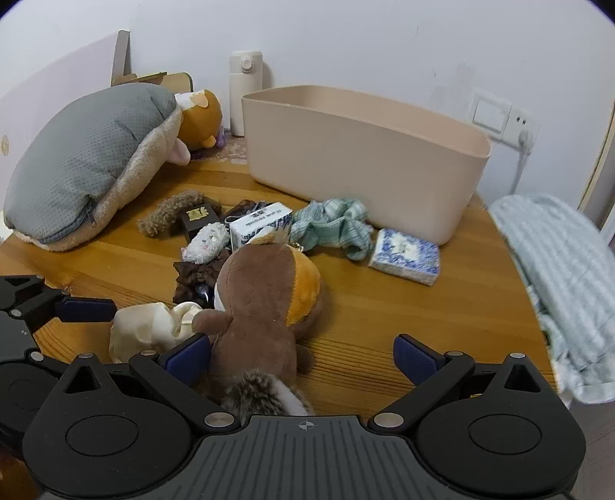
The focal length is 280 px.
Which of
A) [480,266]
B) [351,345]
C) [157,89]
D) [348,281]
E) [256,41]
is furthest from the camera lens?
[256,41]

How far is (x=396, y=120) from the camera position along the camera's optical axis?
39.2 cm

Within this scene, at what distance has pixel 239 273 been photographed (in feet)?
0.556

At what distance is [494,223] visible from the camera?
366 mm

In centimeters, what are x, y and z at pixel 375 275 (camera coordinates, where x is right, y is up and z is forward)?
(6.5, -0.6, 26.5)

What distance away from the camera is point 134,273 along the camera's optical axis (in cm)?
24.5

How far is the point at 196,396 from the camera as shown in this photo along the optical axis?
6.6 cm

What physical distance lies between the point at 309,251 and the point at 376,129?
0.442 ft

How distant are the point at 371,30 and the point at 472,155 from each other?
399 mm

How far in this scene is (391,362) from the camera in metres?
0.200

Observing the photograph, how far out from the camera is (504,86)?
15.30 inches

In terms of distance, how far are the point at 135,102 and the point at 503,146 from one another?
68.4 centimetres

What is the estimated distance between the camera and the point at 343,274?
10.41 inches

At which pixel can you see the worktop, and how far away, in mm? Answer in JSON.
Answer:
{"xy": [384, 308], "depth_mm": 237}

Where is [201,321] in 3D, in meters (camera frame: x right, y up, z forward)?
(-0.059, -0.029, 0.154)

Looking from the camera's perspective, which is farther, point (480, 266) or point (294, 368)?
point (480, 266)

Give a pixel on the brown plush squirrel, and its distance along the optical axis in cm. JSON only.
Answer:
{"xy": [265, 304], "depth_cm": 16.3}

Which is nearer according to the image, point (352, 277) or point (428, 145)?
point (428, 145)

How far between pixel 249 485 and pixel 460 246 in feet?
1.127
